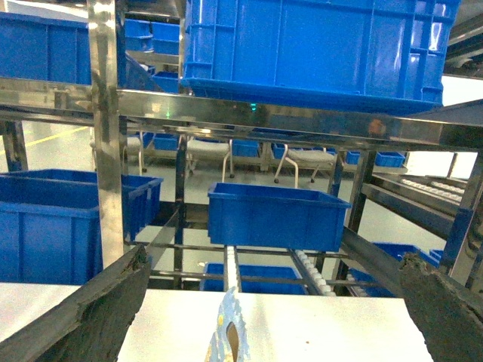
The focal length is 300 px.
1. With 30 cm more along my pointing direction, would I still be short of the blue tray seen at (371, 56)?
yes
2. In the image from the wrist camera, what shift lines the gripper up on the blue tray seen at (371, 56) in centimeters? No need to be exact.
17 cm to the right, then 1 cm up
